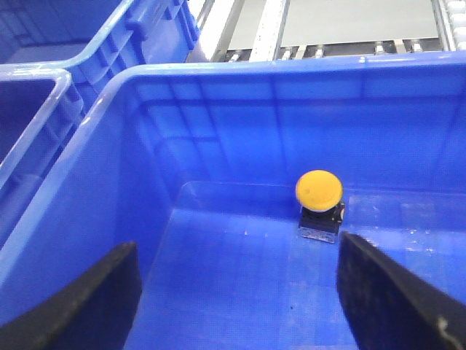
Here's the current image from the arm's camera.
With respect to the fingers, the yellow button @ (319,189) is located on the right.
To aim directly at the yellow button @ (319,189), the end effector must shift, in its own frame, down.
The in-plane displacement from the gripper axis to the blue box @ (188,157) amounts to 1.9 inches left and 2.1 inches down.
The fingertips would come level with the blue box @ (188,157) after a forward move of 10.5 inches.
